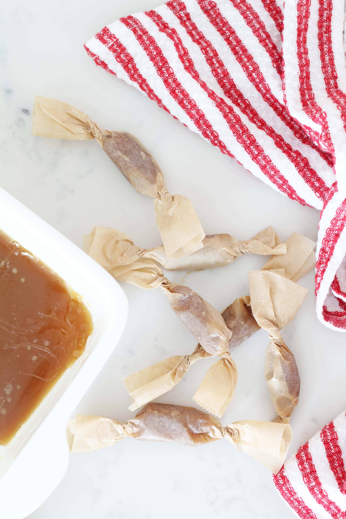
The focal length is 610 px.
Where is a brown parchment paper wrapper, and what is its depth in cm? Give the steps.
Location: (182, 432)
Edges: (67, 424), (290, 438)
Apparent span = √((290 − 67)² + (438 − 424)²) = 223 px
Physical span ≈ 11.3 cm
Distance from the camera = focal length × physical span / apparent span = 610 × 11.3 / 223 = 30.9 cm
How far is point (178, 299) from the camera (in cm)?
30.9
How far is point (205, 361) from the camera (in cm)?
32.2
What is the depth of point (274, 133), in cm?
32.0
